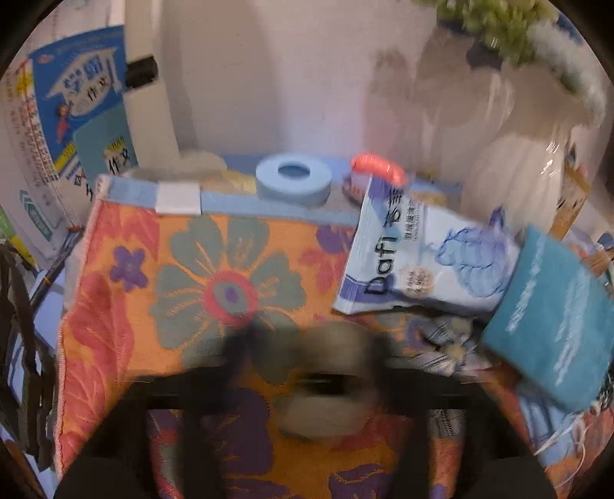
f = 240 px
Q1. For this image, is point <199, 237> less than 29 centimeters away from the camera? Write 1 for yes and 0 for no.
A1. 1

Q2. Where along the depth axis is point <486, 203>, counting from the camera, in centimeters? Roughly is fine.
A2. Roughly 14 centimeters

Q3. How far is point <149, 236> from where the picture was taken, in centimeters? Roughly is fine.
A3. Roughly 13 centimeters

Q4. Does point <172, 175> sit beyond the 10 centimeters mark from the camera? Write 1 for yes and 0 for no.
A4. 1

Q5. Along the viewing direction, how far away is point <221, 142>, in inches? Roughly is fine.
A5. Roughly 10 inches

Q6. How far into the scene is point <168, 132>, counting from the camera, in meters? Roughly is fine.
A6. Roughly 0.19 meters

